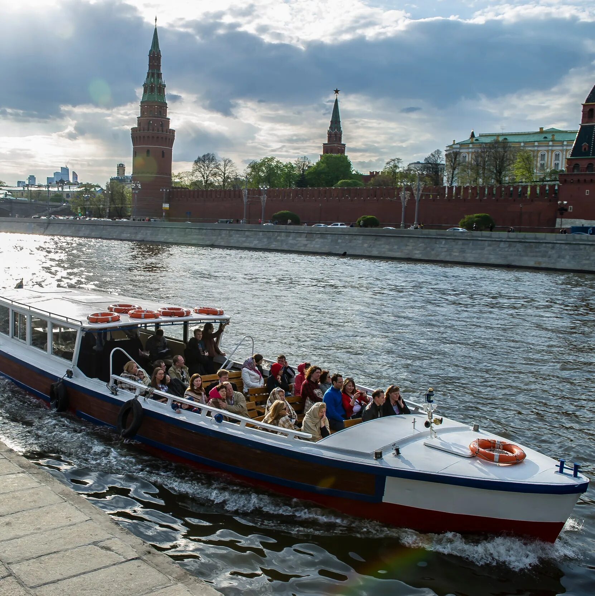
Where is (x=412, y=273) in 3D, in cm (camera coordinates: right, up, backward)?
(653, 140, -3712)

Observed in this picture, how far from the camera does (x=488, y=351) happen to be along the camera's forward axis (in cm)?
1741

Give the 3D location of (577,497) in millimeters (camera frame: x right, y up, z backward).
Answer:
(2714, -1929, -6363)

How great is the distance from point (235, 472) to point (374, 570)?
2160 mm

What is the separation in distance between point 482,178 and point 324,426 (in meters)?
71.2

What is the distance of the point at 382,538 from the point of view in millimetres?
6965

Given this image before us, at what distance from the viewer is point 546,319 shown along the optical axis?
22.6 meters

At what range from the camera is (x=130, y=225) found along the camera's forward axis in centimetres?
6825

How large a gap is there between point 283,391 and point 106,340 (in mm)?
3143

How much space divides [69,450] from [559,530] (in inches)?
254

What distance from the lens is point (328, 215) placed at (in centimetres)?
6825

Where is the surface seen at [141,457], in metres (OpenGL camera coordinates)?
(-2.14, -2.19, -9.02)

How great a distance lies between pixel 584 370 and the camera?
51.4ft

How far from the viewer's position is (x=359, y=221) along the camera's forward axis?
56.7 m

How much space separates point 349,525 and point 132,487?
9.20ft

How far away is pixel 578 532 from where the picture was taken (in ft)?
24.8

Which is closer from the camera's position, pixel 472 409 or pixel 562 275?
pixel 472 409

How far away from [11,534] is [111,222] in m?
68.4

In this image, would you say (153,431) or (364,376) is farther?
(364,376)

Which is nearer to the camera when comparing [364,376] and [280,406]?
[280,406]

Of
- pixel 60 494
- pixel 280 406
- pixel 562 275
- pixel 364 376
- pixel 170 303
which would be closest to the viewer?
pixel 60 494

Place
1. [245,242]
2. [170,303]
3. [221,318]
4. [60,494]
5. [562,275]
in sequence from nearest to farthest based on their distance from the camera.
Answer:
[60,494], [221,318], [170,303], [562,275], [245,242]

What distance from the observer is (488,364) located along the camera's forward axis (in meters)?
15.9
